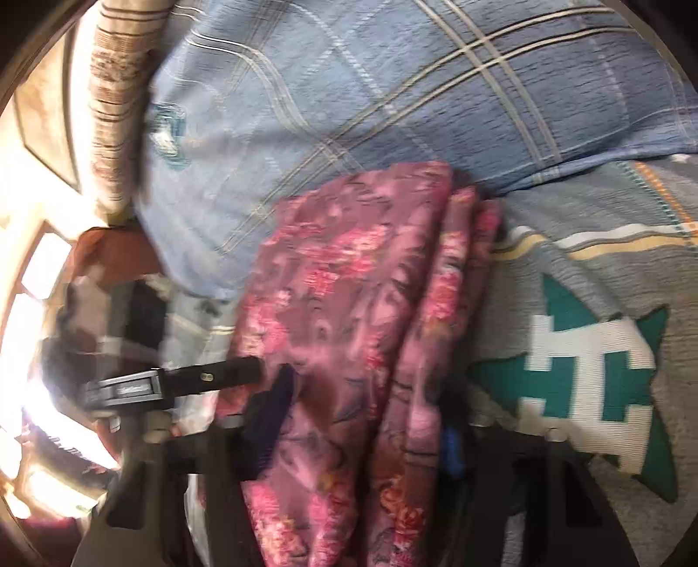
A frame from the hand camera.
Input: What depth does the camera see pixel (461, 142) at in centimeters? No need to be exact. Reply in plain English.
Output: Around 13 cm.
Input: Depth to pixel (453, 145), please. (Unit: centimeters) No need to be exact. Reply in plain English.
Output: Around 14 cm.
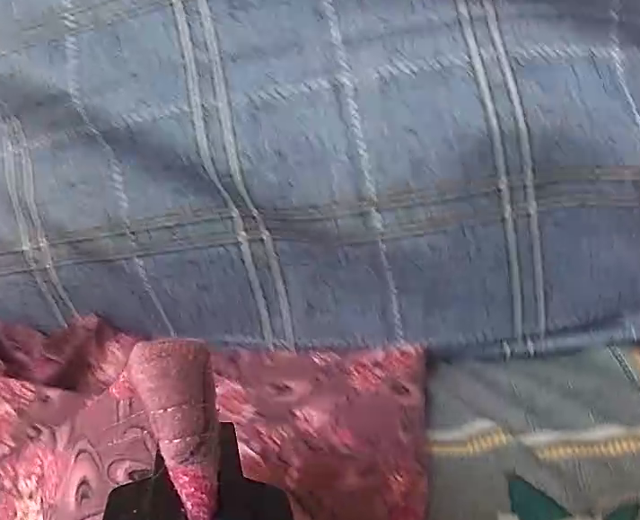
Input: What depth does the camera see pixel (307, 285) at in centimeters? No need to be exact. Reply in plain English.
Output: Around 33 cm.
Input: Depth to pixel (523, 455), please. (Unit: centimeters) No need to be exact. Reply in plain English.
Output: Around 25 cm.
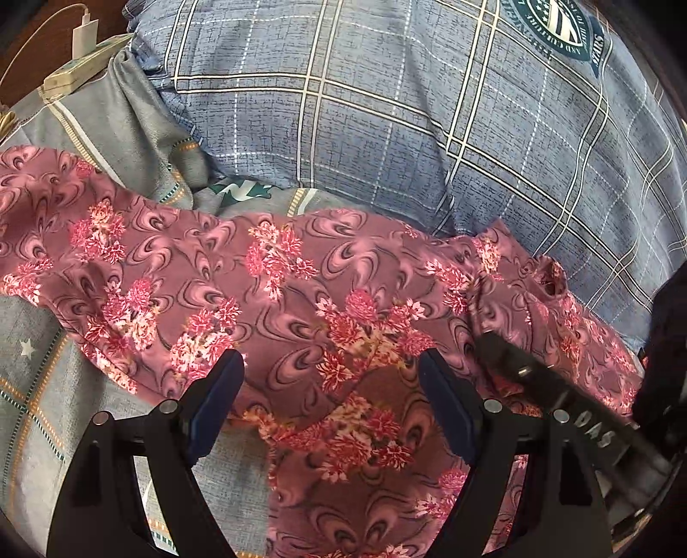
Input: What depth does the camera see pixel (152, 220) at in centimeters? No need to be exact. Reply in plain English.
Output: Around 19 cm.
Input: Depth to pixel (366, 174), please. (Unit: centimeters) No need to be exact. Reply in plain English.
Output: Around 25 cm.
